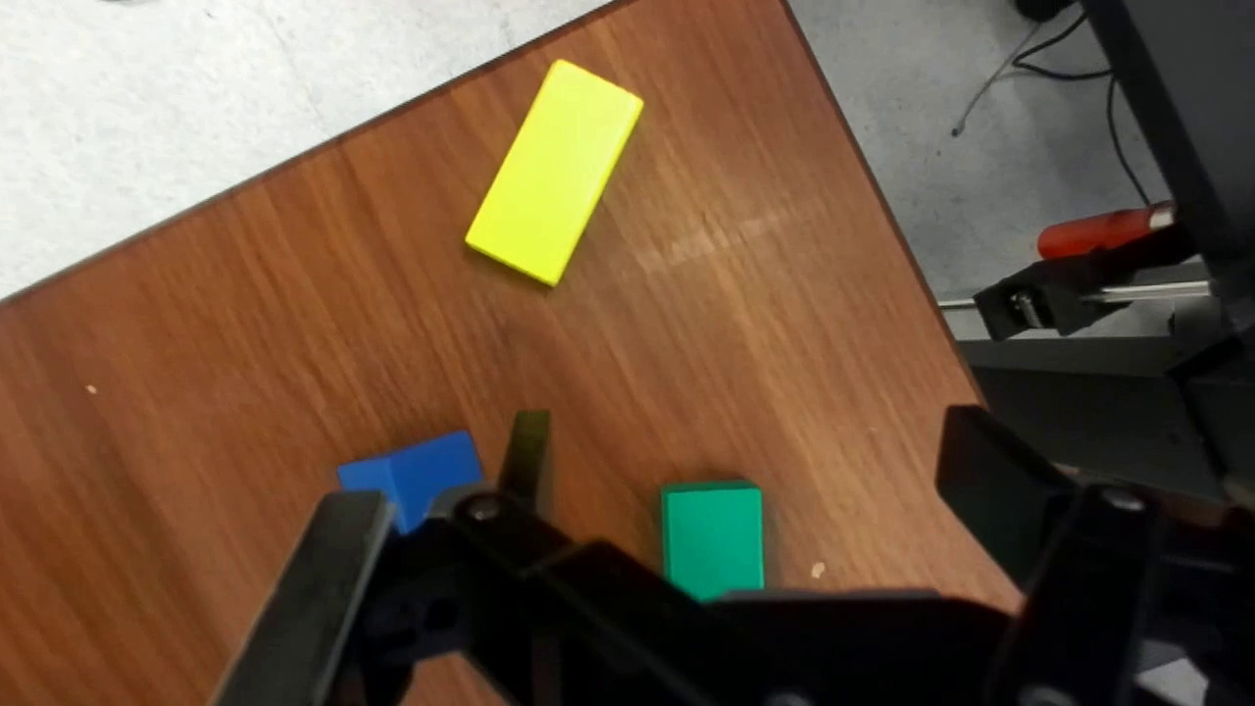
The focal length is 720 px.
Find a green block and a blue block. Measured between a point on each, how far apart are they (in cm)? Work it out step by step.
Green block: pixel (712, 511), depth ≈ 21.5 cm
Blue block: pixel (433, 467), depth ≈ 21.3 cm
Gap across the image ≈ 8.4 cm
Depth gap = 21.5 - 21.3 = 0.2 cm
Distance = √(gap across the image² + depth gap²) = √(8.4² + 0.2²) = 8.4 cm
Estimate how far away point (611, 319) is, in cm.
23.0
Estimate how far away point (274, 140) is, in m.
0.224
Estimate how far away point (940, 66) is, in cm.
99.7
